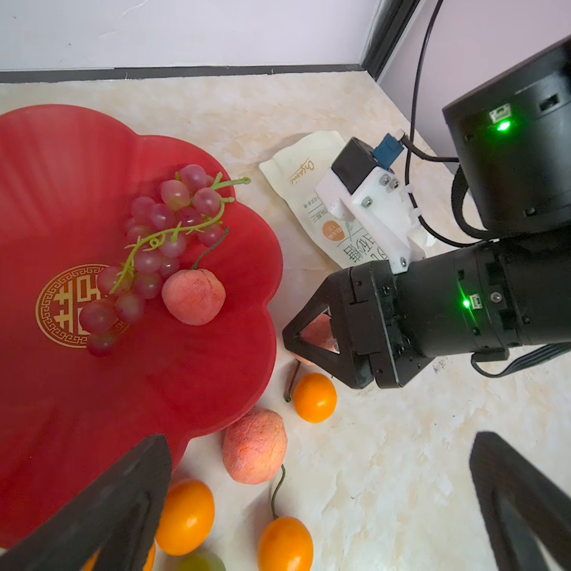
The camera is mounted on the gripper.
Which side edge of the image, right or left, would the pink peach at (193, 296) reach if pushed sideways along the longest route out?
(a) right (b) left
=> a
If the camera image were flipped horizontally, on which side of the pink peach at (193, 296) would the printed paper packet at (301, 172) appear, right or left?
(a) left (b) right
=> a
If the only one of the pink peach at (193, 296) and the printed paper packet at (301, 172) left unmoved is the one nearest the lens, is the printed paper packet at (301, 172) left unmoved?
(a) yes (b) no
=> b
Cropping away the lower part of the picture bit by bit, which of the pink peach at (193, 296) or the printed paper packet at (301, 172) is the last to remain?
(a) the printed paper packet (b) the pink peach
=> a
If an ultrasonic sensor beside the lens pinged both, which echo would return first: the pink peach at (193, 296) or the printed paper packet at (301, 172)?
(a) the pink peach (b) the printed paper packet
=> a
